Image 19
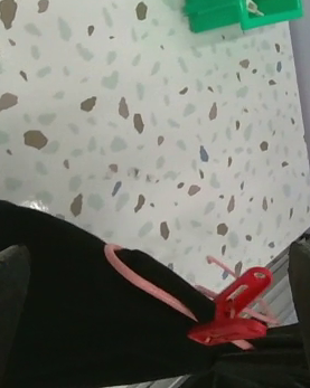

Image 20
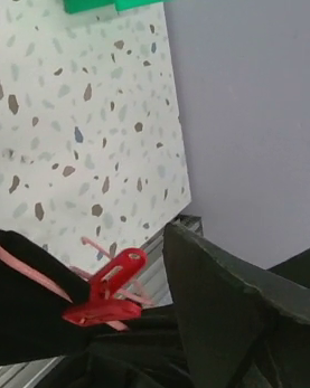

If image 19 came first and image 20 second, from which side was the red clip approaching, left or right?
Right.
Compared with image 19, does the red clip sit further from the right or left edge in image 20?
Right.
